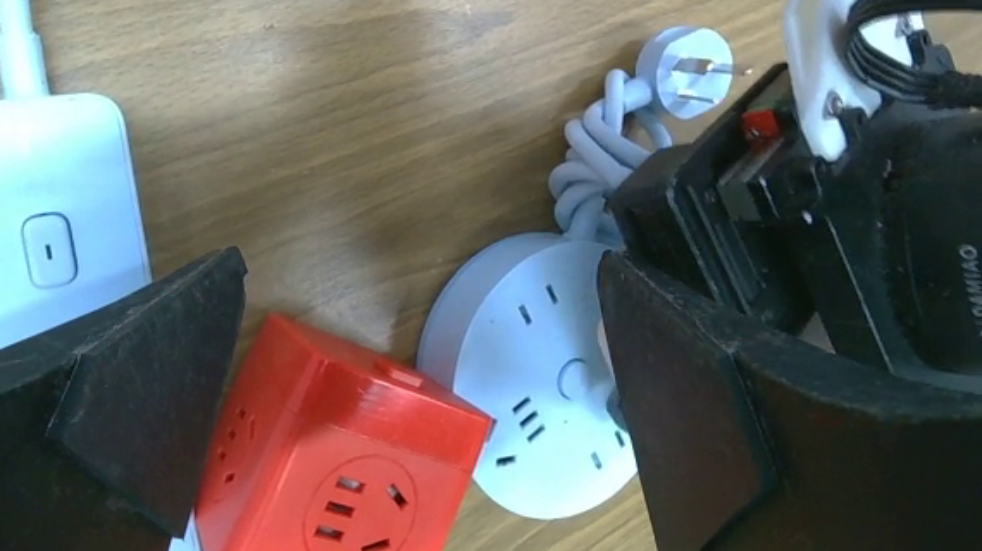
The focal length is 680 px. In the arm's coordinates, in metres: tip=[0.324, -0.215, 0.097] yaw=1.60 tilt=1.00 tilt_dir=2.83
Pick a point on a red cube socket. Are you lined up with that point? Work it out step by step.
Red cube socket: pixel (345, 455)
Where the gripper would land if it went straight down: (314, 246)
Error right in the image ≈ -0.008 m (measured parallel to the ground, though from here the point appears right of the landing spot)
Error up in the image ≈ -0.050 m
Image right, in the arm's axes = (cos(yaw), sin(yaw)) = (cos(1.60), sin(1.60)) = (-0.029, 1.000)
Image up, in the arm's axes = (-sin(yaw), cos(yaw)) = (-1.000, -0.029)
Move = error right · image right + error up · image up = -0.008 · (-0.029, 1.000) + (-0.050) · (-1.000, -0.029) = (0.050, -0.007) m
New position = tip + move = (0.324, -0.215) + (0.050, -0.007) = (0.374, -0.222) m
Distance to move = √(0.050² + (-0.007)²) = 0.050 m
Lined up (within 0.02 m)? 0.050 ≥ 0.02, so no
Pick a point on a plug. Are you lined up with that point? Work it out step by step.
Plug: pixel (686, 61)
Where the gripper would land if it went straight down: (314, 246)
Error right in the image ≈ 0.136 m
Error up in the image ≈ 0.068 m
Image right, in the arm's axes = (cos(yaw), sin(yaw)) = (cos(1.60), sin(1.60)) = (-0.029, 1.000)
Image up, in the arm's axes = (-sin(yaw), cos(yaw)) = (-1.000, -0.029)
Move = error right · image right + error up · image up = 0.136 · (-0.029, 1.000) + 0.068 · (-1.000, -0.029) = (-0.072, 0.134) m
New position = tip + move = (0.324, -0.215) + (-0.072, 0.134) = (0.252, -0.081) m
Distance to move = √((-0.072)² + 0.134²) = 0.152 m
Lined up (within 0.02 m)? 0.152 ≥ 0.02, so no
